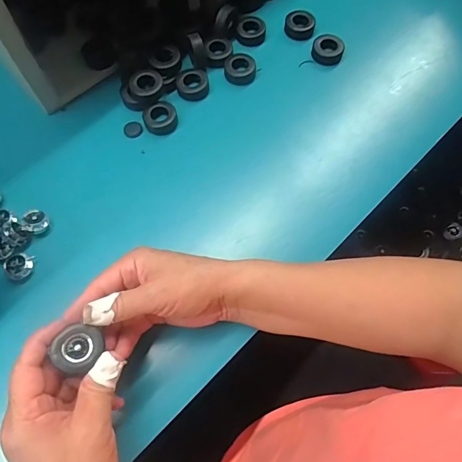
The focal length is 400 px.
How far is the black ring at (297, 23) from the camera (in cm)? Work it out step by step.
Opposite edges: (284, 25), (315, 25)
Actual size ≈ 4.1 cm
Size in pixels = 315 - 284 = 31 px
Depth = focal length * actual size / size in pixels = 400 * 4.1 / 31 = 52.9 cm
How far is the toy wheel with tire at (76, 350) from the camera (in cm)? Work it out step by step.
Opposite edges: (48, 350), (105, 350)
Actual size ≈ 4.2 cm
Size in pixels = 105 - 48 = 57 px
Depth = focal length * actual size / size in pixels = 400 * 4.2 / 57 = 29.5 cm
